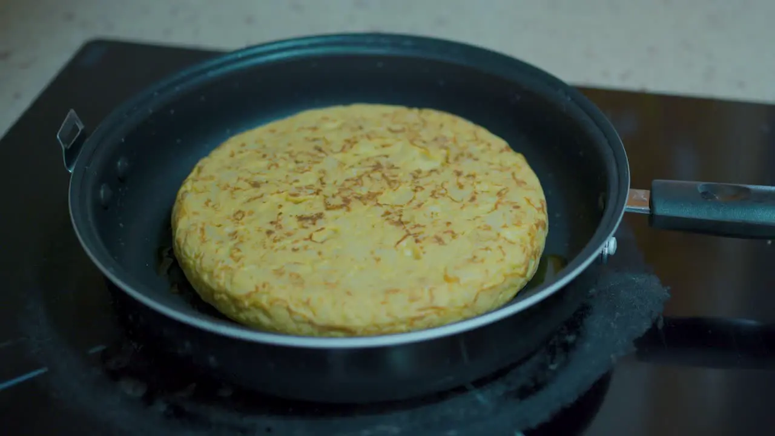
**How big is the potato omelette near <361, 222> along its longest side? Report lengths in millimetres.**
181

